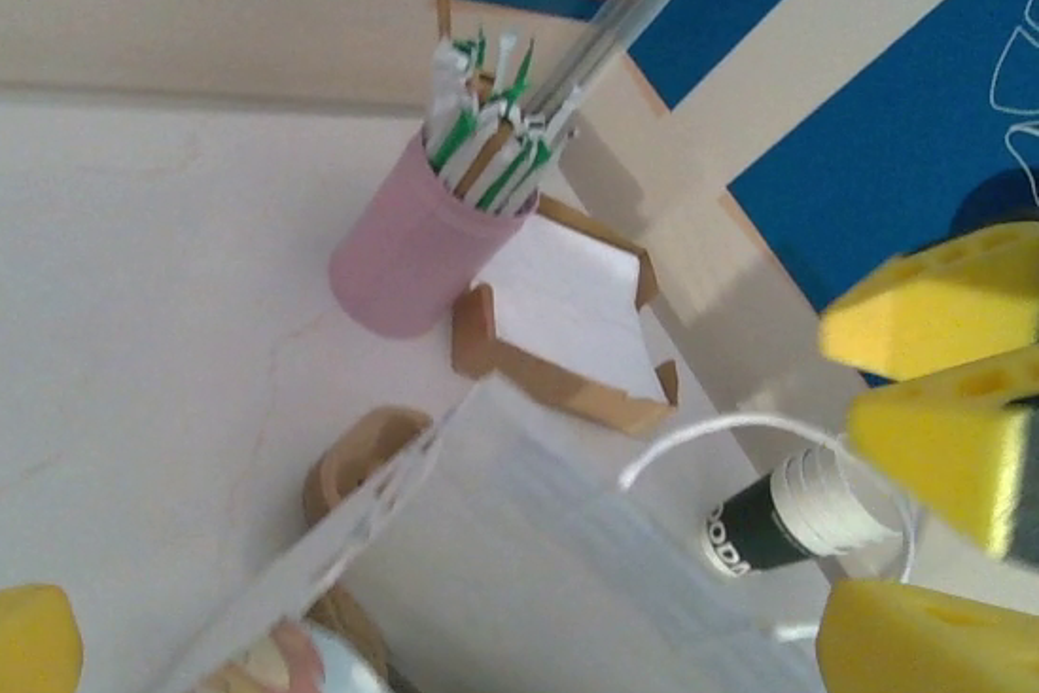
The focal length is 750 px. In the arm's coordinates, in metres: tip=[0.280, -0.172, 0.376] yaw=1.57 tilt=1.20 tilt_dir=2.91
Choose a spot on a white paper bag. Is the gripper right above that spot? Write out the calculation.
White paper bag: at (585, 572)
Going straight down, the gripper lands: below the picture
Offset right in the picture ≈ 0.148 m
Offset up in the picture ≈ 0.084 m
Picture right, in the arm's axes = (cos(yaw), sin(yaw)) = (cos(1.57), sin(1.57)) = (0.001, 1.000)
Picture up, in the arm's axes = (-sin(yaw), cos(yaw)) = (-1.000, 0.001)
Move = offset right × picture right + offset up × picture up = 0.148 × (0.001, 1.000) + 0.084 × (-1.000, 0.001) = (-0.084, 0.148) m
Target = tip + move = (0.280, -0.172) + (-0.084, 0.148) = (0.196, -0.024) m
Distance to move = √((-0.084)² + 0.148²) = 0.170 m
Lined up (within 0.02 m)? 0.170 ≥ 0.02, so no
